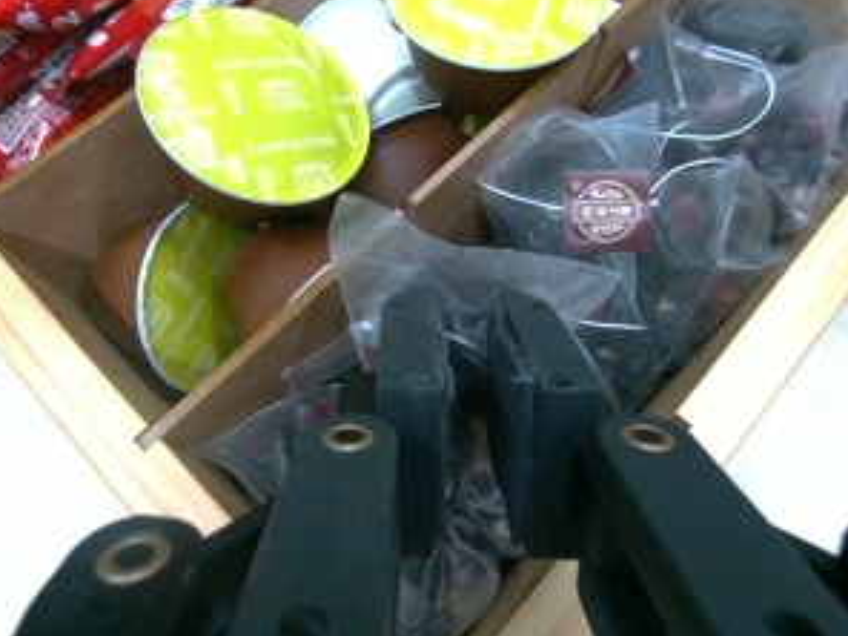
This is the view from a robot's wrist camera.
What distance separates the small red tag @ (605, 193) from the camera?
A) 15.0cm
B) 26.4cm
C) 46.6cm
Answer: A) 15.0cm
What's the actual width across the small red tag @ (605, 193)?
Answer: 2.0cm
